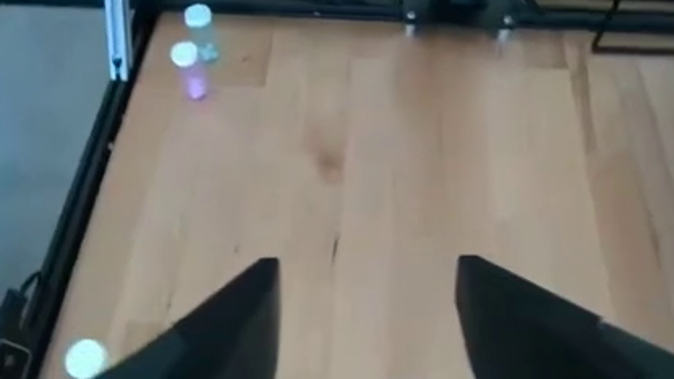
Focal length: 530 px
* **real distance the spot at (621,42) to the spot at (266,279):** 63.1 cm
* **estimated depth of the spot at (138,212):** 49.6 cm
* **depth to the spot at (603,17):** 59.0 cm
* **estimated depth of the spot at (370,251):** 47.3 cm
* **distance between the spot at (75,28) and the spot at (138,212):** 162.1 cm
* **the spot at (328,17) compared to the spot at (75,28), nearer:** the spot at (328,17)
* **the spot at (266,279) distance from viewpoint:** 8.8 cm
